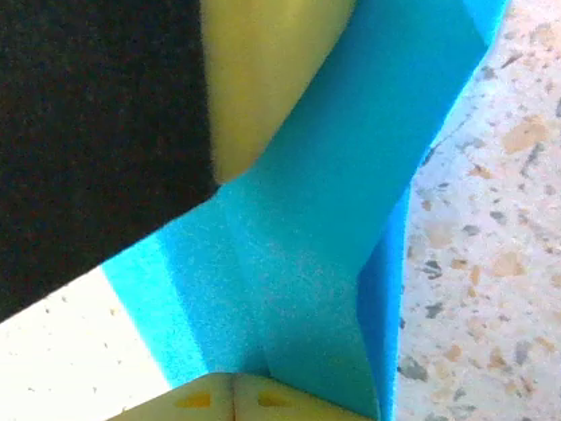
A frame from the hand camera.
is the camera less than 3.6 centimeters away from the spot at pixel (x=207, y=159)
no
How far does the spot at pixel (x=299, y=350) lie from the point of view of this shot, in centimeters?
roughly 8.4 centimeters
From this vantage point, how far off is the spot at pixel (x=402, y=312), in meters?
roughly 0.080 meters
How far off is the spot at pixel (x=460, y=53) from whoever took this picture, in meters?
roughly 0.073 meters
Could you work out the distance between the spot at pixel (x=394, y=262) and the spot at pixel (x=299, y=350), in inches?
roughly 0.8 inches
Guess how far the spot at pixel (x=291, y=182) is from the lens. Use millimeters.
roughly 81 millimeters
